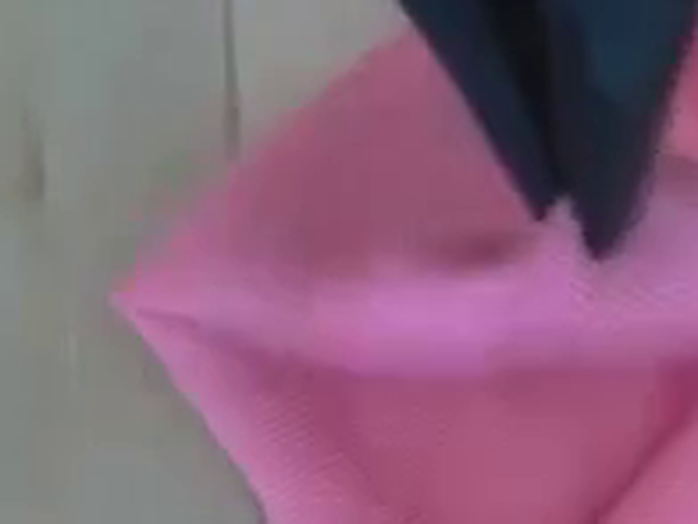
Estimate the distance from the camera to point (332, 272).
A: 26.0 cm
B: 46.9 cm
A
Estimate the distance from the camera to point (158, 475).
A: 67.4 cm
B: 41.8 cm
C: 25.9 cm
C
Estimate the distance from the camera to point (389, 183).
A: 26.7 cm
B: 14.8 cm
A
Estimate the distance from the camera to point (12, 333).
A: 13.7 cm
B: 26.8 cm
B
Estimate the distance from the camera to point (425, 347).
A: 107.9 cm
B: 52.8 cm
C: 12.7 cm
D: 25.9 cm
D
